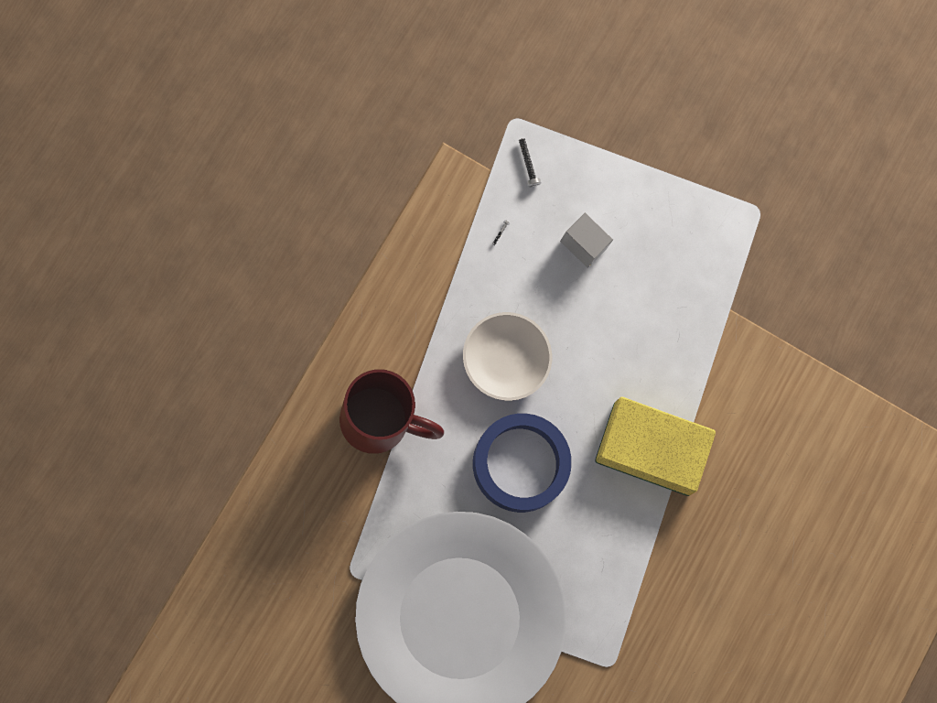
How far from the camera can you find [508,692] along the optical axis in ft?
6.74

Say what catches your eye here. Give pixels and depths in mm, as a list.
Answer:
- plate (460,612): 2076 mm

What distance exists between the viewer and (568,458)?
6.888 feet

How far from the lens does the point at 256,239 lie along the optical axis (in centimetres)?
305.1

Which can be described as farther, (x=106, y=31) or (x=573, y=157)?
(x=106, y=31)

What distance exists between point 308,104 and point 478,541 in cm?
119.6

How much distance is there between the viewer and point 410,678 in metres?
2.05

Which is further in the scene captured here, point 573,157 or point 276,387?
point 276,387

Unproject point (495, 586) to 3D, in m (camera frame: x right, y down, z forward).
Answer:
(0.028, 0.243, 2.085)

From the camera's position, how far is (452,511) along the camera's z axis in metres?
2.10

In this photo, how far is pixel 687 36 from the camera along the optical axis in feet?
10.47

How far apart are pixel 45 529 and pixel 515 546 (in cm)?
108.0

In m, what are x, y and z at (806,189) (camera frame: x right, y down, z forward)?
(0.532, -0.254, 3.163)

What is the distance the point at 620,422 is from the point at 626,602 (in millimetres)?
188

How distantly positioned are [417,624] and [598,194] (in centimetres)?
50.5

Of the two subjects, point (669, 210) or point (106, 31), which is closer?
point (669, 210)

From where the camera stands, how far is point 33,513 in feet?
9.63

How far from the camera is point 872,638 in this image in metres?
2.12
